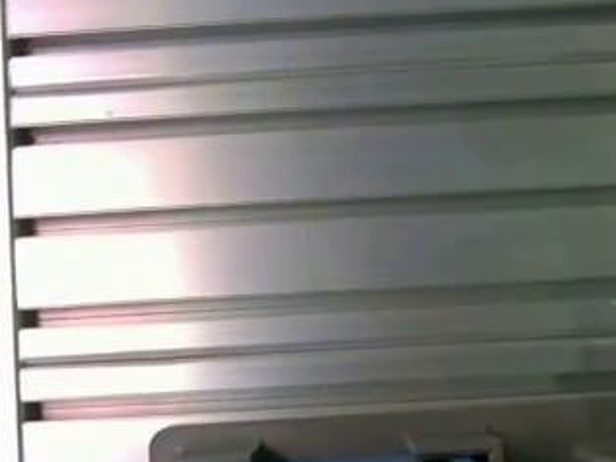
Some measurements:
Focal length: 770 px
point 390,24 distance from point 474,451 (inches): 7.3
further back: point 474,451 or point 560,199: point 560,199
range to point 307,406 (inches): 12.7
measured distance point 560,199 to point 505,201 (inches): 0.9
